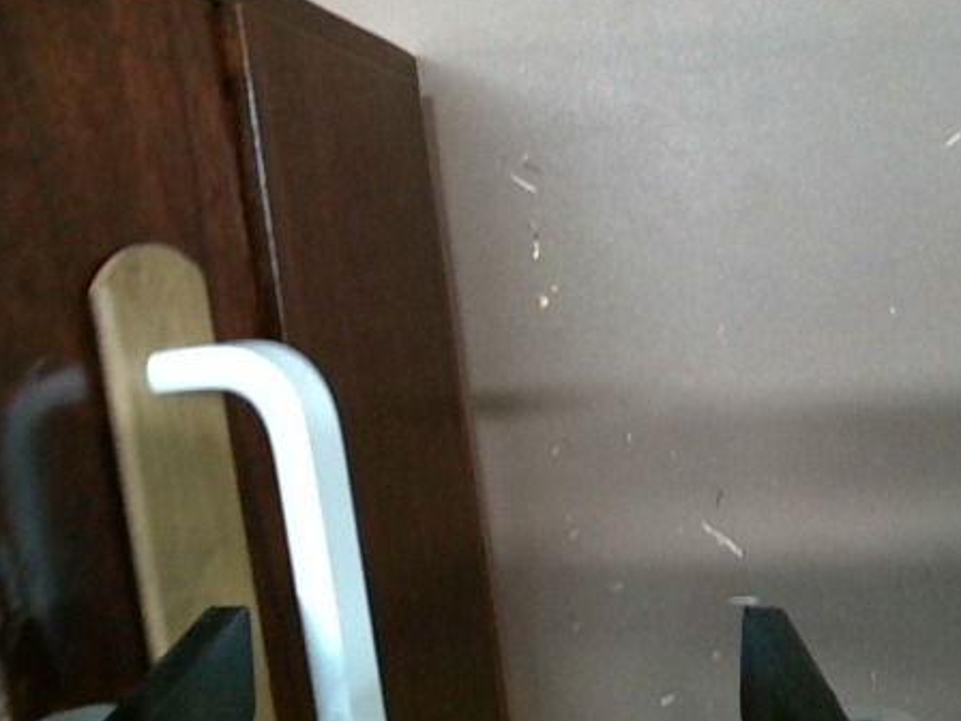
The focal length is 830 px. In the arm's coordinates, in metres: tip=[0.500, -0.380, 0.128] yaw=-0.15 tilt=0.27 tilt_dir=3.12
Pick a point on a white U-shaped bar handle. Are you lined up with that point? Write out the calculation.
White U-shaped bar handle: pixel (271, 376)
Going straight down, the gripper lands at: (625, 451)
Gap right in the picture ≈ -0.034 m
Gap up in the picture ≈ 0.056 m
Picture right, in the arm's axes = (cos(yaw), sin(yaw)) = (cos(-0.15), sin(-0.15)) = (0.989, -0.149)
Picture up, in the arm's axes = (-sin(yaw), cos(yaw)) = (0.149, 0.989)
Move = gap right × picture right + gap up × picture up = -0.034 × (0.989, -0.149) + 0.056 × (0.149, 0.989) = (-0.025, 0.060) m
New position = tip + move = (0.500, -0.380) + (-0.025, 0.060) = (0.475, -0.320) m
Length of the move = √((-0.025)² + 0.060²) = 0.065 m
Lined up (within 0.02 m)? 0.065 ≥ 0.02, so no
